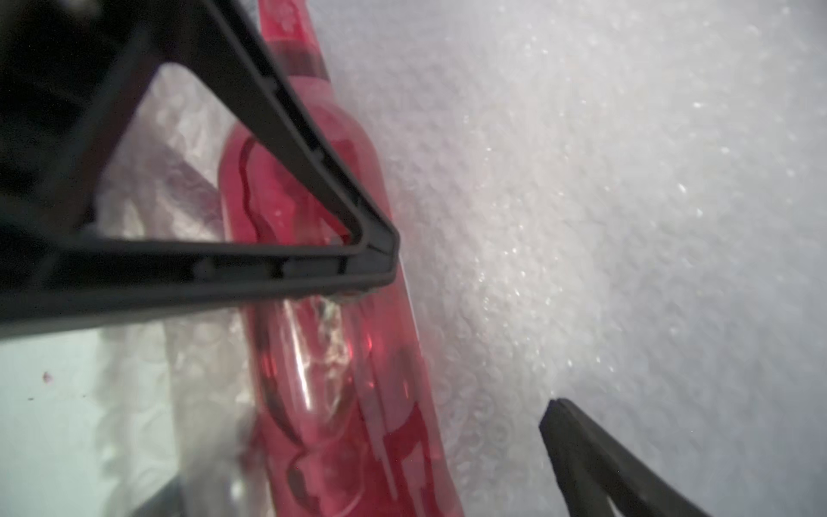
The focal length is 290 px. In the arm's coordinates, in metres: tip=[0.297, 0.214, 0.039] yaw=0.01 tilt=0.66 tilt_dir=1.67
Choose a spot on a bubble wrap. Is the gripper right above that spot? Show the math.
Bubble wrap: at (627, 224)
Spot straight below the gripper: (414, 398)
Offset right in the image ~ 0.089 m
Offset up in the image ~ 0.066 m
Image right, in the arm's axes = (cos(yaw), sin(yaw)) = (cos(0.01), sin(0.01)) = (1.000, 0.010)
Image up, in the arm's axes = (-sin(yaw), cos(yaw)) = (-0.010, 1.000)
Move = offset right * image right + offset up * image up = 0.089 * (1.000, 0.010) + 0.066 * (-0.010, 1.000) = (0.088, 0.067) m
Goal = tip + move = (0.297, 0.214) + (0.088, 0.067) = (0.385, 0.281) m
Distance to move = sqrt(0.088**2 + 0.067**2) = 0.111 m
Lined up (within 0.02 m)? 0.111 >= 0.02, so no
